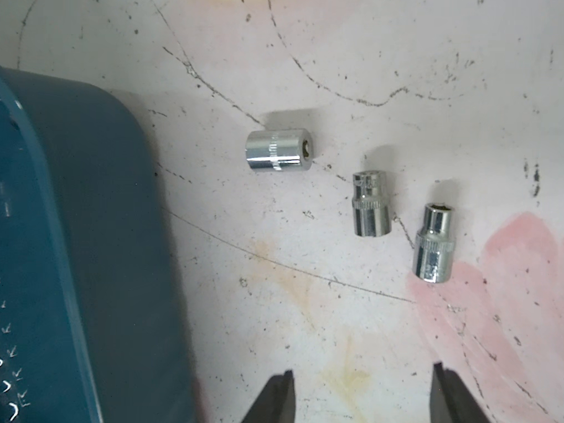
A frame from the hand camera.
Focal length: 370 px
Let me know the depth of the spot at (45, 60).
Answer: 227 millimeters
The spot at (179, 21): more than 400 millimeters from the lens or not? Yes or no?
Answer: no
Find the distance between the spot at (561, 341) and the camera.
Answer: 147 millimeters
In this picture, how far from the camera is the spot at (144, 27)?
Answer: 197 millimeters
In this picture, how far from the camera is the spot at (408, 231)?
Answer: 165 millimeters
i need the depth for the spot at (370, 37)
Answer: 153 millimeters
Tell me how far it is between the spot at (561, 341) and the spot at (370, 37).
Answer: 151 millimeters
